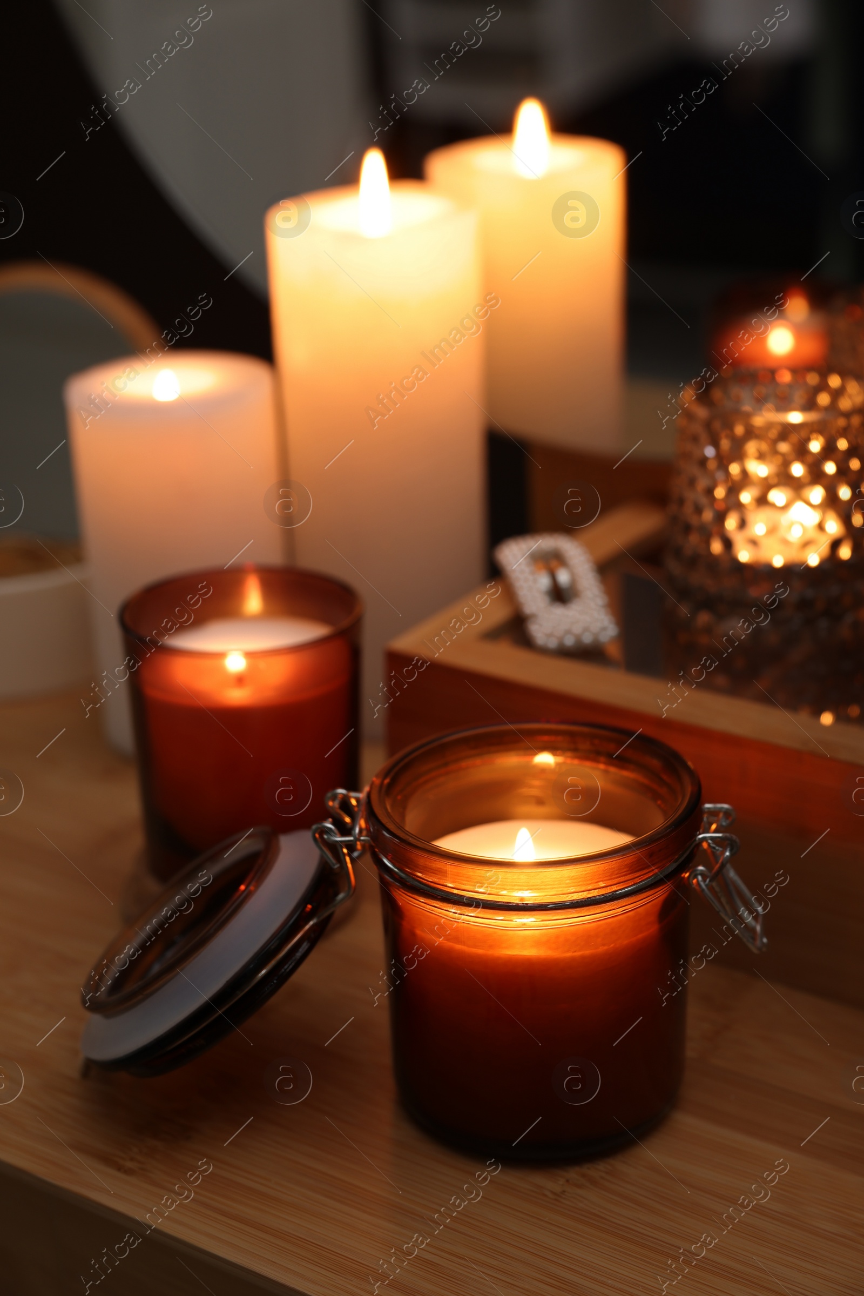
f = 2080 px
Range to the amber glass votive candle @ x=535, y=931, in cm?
51.8 cm
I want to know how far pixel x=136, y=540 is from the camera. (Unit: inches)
27.9 in
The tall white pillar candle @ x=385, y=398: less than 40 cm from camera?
nope
